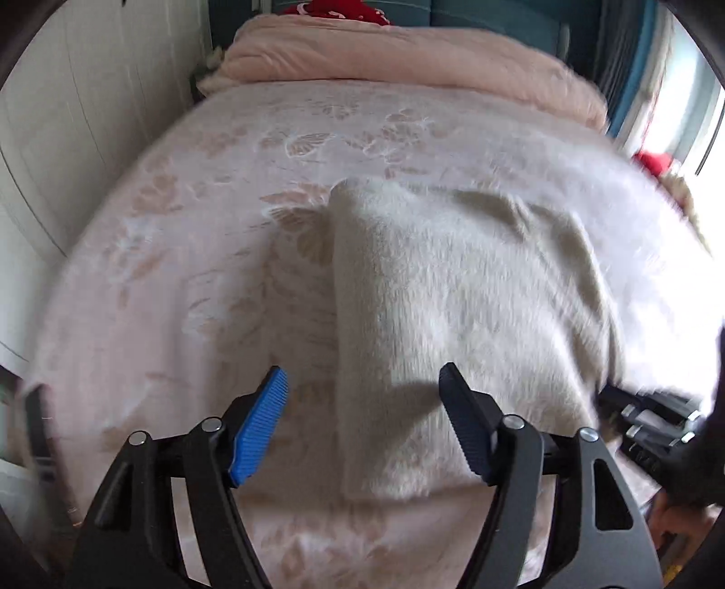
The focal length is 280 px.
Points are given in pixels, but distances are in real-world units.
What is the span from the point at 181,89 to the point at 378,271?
178.0 cm

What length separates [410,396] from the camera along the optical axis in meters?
0.122

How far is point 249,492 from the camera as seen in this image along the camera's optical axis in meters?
0.142

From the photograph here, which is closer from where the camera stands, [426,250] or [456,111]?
[426,250]

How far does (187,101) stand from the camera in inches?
43.44

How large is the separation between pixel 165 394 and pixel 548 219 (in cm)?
36.8

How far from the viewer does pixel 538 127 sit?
23.18 inches

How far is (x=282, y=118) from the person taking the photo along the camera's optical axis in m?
0.437

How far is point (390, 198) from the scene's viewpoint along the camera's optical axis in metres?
0.214

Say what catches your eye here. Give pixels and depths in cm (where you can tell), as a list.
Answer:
- folded peach blanket (408, 59): 60.2 cm
- teal wall (498, 17)
- pale pink bedspread (217, 253): 25.1 cm
- window (698, 113)

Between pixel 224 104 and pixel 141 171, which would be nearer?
pixel 141 171

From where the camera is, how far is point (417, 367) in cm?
12.9

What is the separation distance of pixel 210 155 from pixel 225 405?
38.3 centimetres

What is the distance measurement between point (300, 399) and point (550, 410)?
16.7cm

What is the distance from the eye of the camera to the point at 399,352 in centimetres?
13.4

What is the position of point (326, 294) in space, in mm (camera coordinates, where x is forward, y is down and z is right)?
(235, -1, -30)

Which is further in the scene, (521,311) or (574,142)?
(574,142)

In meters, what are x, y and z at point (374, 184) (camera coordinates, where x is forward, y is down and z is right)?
(0.230, -0.097, 0.010)
